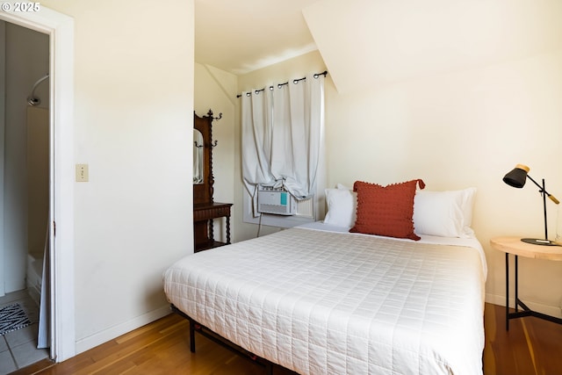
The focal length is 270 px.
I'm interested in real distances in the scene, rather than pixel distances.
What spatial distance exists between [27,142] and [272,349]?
10.3 ft

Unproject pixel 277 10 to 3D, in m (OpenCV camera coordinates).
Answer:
(-0.04, -1.60, 2.47)

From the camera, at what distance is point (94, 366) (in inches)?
62.8

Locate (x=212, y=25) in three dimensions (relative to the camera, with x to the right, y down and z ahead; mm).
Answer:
(-676, -1604, 2715)

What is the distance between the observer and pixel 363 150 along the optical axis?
9.62 ft

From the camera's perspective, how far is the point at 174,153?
7.30 feet

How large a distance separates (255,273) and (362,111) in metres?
2.23

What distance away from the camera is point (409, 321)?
92 cm

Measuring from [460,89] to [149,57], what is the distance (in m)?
2.59

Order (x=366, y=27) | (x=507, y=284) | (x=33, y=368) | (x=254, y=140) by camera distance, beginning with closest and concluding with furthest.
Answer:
(x=33, y=368)
(x=507, y=284)
(x=366, y=27)
(x=254, y=140)

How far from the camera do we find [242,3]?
7.76 ft

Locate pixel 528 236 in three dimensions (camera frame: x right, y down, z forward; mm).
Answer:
(1969, 392, 2178)

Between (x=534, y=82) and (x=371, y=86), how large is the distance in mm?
1282

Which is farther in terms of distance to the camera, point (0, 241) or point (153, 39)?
point (0, 241)

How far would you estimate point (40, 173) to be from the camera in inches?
113

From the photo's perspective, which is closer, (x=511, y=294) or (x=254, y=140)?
(x=511, y=294)

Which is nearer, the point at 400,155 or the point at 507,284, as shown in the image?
the point at 507,284

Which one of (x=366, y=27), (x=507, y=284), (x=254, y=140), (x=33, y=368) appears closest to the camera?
(x=33, y=368)

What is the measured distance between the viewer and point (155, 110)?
2088mm

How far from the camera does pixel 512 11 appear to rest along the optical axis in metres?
1.98

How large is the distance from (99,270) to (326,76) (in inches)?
112

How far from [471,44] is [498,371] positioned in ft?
7.62

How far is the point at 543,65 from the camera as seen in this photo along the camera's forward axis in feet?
6.93
